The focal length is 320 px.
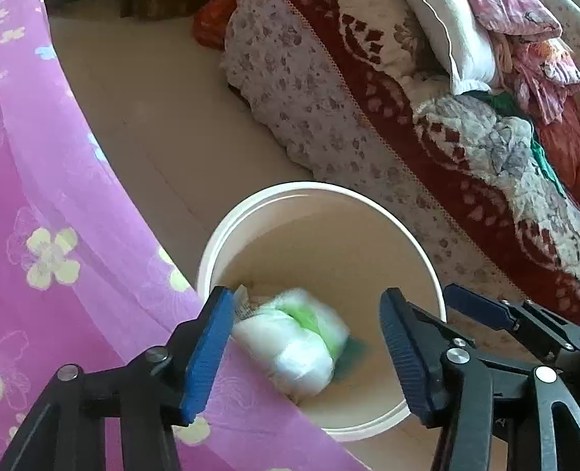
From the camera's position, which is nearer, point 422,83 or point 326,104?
point 422,83

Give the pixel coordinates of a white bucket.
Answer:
[228, 232]

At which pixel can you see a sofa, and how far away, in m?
(414, 114), 0.492 m

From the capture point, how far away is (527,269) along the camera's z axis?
1.488 ft

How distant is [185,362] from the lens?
7.9 centimetres

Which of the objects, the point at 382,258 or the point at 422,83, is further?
the point at 422,83

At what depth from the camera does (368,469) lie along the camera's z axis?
0.144 meters

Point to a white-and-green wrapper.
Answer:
[300, 341]

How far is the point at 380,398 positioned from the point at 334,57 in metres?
0.573

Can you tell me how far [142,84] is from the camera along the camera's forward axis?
2.684 feet

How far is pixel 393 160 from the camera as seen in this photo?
0.562 meters

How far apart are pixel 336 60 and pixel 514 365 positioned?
60.1 centimetres

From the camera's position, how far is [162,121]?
780 mm

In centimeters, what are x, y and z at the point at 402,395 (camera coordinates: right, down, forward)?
(10.9, 16.2, 27.4)

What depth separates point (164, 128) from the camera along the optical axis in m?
0.772

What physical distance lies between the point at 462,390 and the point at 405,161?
52.5 centimetres

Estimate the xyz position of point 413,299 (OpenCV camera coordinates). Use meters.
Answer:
(0.148, 0.078, 0.358)

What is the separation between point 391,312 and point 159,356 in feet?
0.250

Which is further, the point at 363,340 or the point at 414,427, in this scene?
the point at 414,427

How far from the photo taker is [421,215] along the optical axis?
586 mm
